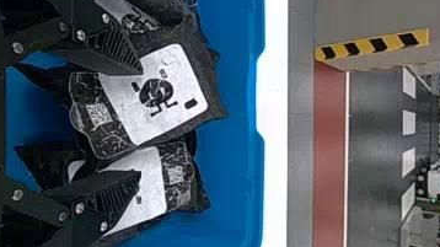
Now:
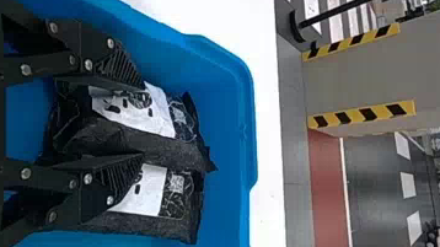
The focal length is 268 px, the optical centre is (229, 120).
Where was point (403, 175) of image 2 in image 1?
[406, 113]
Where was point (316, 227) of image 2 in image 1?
[315, 156]
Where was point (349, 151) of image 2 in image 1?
[354, 86]
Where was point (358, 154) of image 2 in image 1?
[363, 89]
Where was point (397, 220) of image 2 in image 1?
[393, 154]
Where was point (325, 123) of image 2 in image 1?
[332, 54]
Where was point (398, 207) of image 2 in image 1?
[396, 142]
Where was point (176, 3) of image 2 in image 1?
out of view
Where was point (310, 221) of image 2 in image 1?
[310, 149]
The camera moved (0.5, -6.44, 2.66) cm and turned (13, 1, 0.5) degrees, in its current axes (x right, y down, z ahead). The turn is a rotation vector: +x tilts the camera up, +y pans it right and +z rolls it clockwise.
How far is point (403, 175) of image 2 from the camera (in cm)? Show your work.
Match in image 1: (406, 113)
Lens distortion: small
Without the rotation = (406, 113) rotated by (-13, -1, -0.5) degrees = (403, 173)
Parallax in y = 173 − 175 = -2 px, too small to triangulate
Depth by eye ≈ 586.8 cm
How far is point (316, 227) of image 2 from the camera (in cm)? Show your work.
Match in image 1: (315, 156)
Lens distortion: small
Without the rotation = (315, 156) rotated by (-13, -1, -0.5) degrees = (315, 220)
Parallax in y = 220 − 227 = -7 px, too small to triangulate
Depth by eye ≈ 227.9 cm
